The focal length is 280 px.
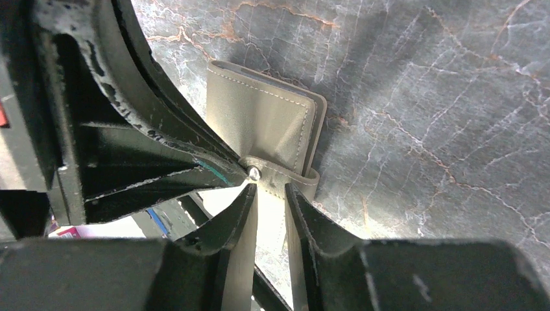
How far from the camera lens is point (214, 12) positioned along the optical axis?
0.167 metres

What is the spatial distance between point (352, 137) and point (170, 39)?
0.495 feet

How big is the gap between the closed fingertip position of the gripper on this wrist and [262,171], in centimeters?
1.1

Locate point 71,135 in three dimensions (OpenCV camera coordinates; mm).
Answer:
(-54, -6, 74)

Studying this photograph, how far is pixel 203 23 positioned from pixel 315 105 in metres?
0.097

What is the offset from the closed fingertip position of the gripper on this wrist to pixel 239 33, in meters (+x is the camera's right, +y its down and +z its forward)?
(-0.019, -0.088, 0.010)

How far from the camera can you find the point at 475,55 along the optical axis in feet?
0.319

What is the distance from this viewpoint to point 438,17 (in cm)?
10.0

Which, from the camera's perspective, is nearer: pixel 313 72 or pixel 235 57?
pixel 313 72

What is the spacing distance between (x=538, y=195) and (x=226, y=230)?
0.109 metres

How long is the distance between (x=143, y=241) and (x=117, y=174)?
92 millimetres

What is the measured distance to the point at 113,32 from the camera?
68mm

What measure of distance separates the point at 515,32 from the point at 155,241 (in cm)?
11.9

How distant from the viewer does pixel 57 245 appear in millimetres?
34

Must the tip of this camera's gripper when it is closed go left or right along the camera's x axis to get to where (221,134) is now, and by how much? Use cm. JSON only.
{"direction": "left", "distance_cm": 3.0}

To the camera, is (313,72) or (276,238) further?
(276,238)

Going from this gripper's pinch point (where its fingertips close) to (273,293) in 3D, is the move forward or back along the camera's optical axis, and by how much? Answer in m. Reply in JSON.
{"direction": "forward", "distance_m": 0.078}

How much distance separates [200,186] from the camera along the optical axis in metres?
0.148

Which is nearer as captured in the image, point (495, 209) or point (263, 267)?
point (495, 209)

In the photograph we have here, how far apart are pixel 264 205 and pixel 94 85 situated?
0.422ft

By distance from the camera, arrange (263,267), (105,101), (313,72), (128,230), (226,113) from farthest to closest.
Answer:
1. (128,230)
2. (263,267)
3. (226,113)
4. (313,72)
5. (105,101)

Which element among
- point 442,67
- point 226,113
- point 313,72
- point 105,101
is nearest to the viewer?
point 105,101

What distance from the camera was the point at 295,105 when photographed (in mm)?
134

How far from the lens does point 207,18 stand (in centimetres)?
17.1

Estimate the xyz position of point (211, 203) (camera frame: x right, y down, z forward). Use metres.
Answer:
(-0.052, 0.039, 0.237)

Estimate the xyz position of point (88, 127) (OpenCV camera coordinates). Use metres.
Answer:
(-0.062, -0.010, 0.093)

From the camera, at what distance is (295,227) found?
0.297 ft
